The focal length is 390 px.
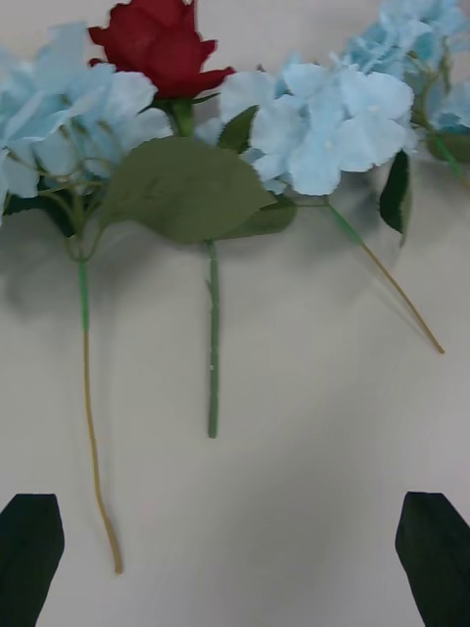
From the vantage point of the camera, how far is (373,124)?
10.10 inches

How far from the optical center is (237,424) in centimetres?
28.8

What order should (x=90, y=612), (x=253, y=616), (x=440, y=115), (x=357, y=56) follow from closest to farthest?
(x=90, y=612), (x=253, y=616), (x=357, y=56), (x=440, y=115)

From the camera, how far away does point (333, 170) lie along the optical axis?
0.796 feet

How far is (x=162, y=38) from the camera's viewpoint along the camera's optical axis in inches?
9.47

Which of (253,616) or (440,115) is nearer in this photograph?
(253,616)

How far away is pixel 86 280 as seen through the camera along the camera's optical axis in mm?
259

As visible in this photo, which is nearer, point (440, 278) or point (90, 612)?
point (90, 612)

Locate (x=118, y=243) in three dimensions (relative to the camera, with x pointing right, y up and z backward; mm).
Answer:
(-83, 51, -281)

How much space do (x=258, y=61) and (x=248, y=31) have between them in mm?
30

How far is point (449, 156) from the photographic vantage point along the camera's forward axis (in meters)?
0.356

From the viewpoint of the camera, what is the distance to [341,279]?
34.1 centimetres

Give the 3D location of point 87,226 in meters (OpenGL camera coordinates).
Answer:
(-0.103, 0.062, -0.273)

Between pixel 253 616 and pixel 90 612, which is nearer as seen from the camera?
pixel 90 612

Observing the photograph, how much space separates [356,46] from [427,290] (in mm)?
222

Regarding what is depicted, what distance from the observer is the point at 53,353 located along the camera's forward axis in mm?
254

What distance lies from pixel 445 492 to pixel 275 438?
17.6cm

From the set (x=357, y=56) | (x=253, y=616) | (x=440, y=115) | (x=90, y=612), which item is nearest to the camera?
(x=90, y=612)

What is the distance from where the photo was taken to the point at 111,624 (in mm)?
239

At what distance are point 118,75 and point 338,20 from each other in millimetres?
292

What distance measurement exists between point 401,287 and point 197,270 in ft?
0.654

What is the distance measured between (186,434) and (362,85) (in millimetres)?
268

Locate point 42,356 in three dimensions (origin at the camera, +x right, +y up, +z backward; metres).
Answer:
(-0.125, -0.028, -0.251)
